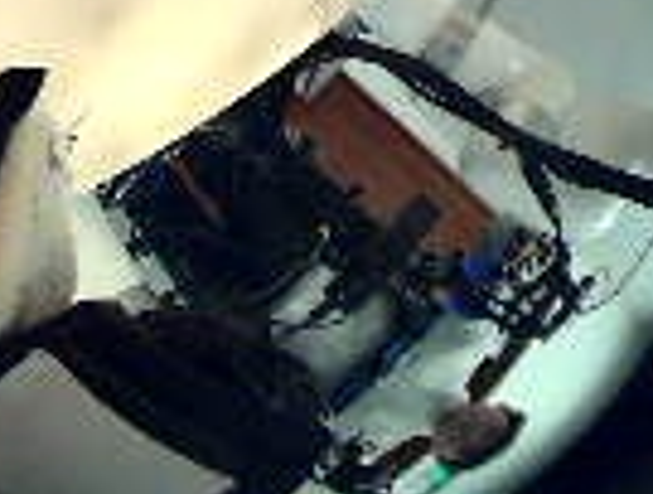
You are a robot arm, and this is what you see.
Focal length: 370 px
Operator: From the camera, how far is the spot at (191, 41), in millimetres? Just the number.
Robot: 158
Operator: depth from camera for the spot at (65, 41)
(Unit: millimetres) Just the number.
Robot: 97
Operator: Is the spot at (418, 2) more in the foreground than the spot at (147, 12)? (yes/no)
Robot: No
Operator: Tell me how much more distant the spot at (316, 108) is than the spot at (205, 108). (Unit: millimetres) Just the number.
Robot: 1471
